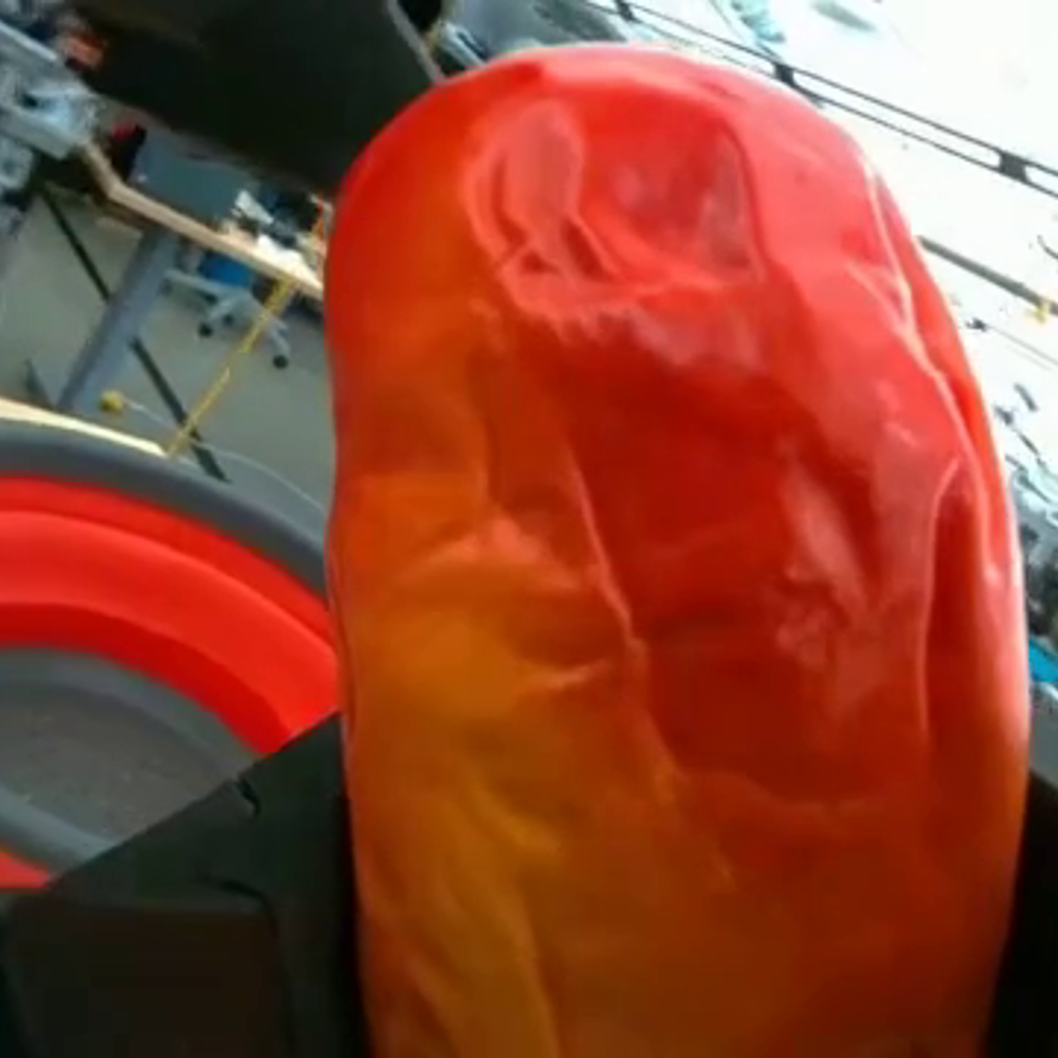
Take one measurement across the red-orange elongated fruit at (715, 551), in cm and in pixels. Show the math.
Actual size ≈ 5.1 cm
Edges: (333, 557), (1012, 548)
Size in pixels = sqrt((1012 - 333)^2 + (557 - 548)^2) = 679 px
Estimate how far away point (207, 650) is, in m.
0.354
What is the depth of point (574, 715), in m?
0.064
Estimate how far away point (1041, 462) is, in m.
3.936
